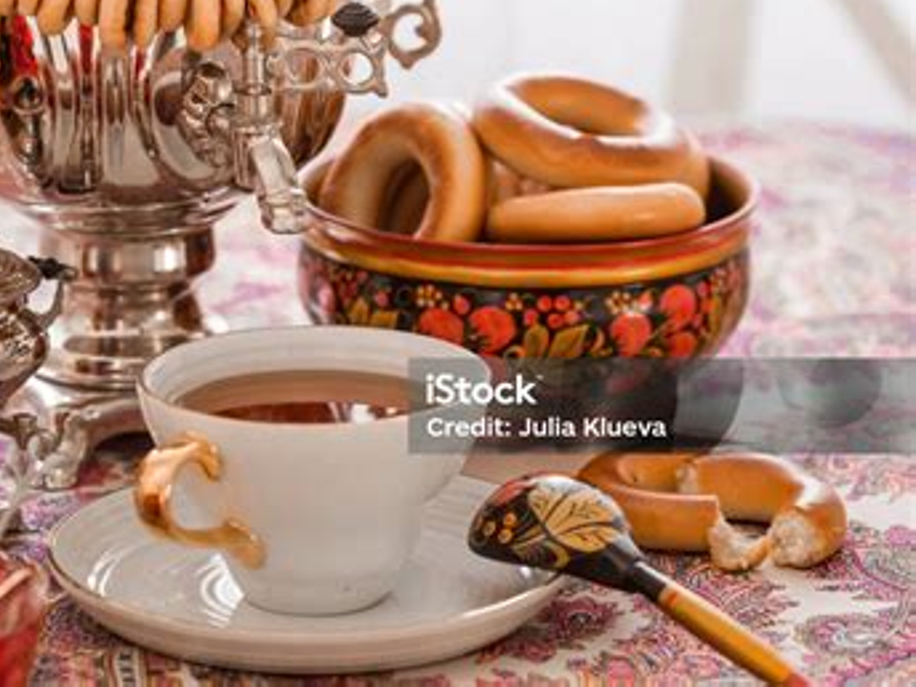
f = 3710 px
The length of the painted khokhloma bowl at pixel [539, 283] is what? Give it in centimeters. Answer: It's about 15.6 centimeters long.
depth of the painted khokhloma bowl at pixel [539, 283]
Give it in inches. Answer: 50.6 inches from the camera.
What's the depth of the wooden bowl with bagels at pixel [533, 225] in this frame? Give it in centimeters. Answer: I'd say 129.5 centimeters.
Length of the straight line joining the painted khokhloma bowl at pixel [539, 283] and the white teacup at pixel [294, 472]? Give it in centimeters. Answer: About 19.5 centimeters.
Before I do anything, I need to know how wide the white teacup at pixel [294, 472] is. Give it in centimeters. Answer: Close to 8.8 centimeters.
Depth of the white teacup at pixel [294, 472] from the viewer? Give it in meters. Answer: It's roughly 1.119 meters from the lens.
